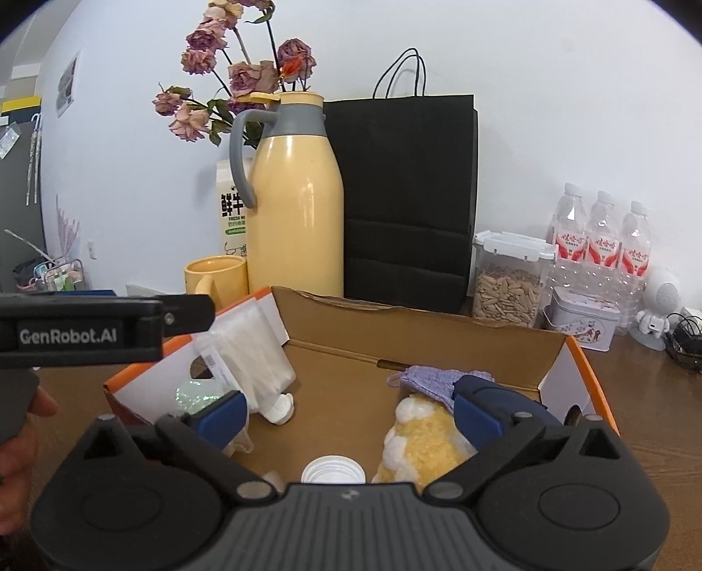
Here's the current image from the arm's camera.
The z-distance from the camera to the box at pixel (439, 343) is 12.6 inches.
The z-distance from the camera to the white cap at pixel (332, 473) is 7.6 inches.
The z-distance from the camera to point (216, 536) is 1.6 inches.
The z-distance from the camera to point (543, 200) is 18.0 inches.
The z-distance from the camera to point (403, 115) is 16.2 inches.
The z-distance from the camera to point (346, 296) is 21.8 inches.
